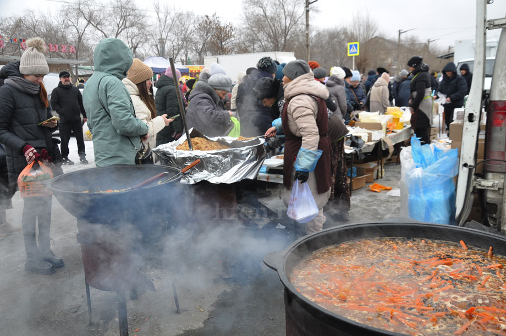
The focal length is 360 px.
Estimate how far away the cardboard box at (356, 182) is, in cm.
659.0
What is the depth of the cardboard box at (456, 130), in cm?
445.3
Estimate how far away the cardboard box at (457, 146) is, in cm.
442.2
